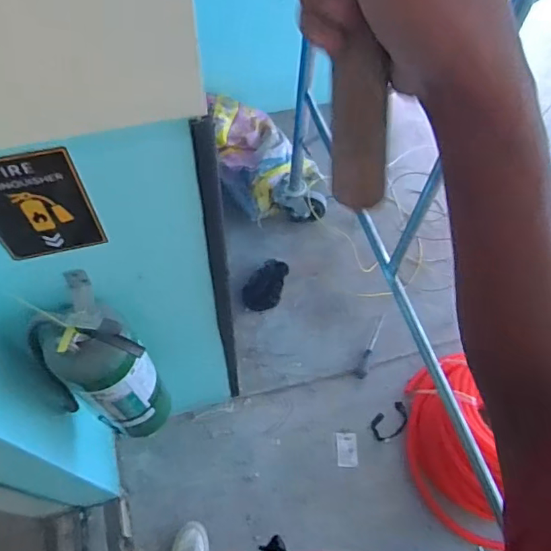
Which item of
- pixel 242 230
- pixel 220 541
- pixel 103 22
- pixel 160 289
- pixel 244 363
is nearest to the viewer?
pixel 103 22

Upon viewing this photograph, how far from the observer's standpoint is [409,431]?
1.449m

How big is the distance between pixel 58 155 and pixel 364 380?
1189 mm

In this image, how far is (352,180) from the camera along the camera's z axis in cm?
25.5

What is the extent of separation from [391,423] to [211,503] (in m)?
0.558

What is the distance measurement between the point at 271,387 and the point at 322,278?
0.404m

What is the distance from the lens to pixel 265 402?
1517 mm

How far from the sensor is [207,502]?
1382 millimetres

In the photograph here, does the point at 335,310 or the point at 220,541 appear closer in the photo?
the point at 220,541

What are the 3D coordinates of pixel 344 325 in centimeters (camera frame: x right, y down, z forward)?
(22.2, 16.1, 163.5)

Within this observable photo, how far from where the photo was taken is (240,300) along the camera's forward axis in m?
1.633

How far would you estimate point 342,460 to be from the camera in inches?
57.39

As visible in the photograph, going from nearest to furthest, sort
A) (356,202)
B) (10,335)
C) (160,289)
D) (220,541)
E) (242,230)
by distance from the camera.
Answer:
(356,202), (10,335), (160,289), (220,541), (242,230)

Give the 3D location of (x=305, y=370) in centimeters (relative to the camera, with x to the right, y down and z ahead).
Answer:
(9.2, 29.1, 155.6)

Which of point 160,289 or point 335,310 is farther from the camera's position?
point 335,310

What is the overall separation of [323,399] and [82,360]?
91.1 centimetres

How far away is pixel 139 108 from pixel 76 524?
1149 millimetres

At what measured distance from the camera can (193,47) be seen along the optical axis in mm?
501

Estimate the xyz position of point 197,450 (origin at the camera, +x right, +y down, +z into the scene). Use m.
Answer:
(-0.219, 0.494, 1.434)

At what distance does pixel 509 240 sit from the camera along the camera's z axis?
25.6cm

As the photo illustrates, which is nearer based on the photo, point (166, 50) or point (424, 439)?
point (166, 50)

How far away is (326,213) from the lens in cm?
171.5

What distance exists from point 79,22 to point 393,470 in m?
1.358
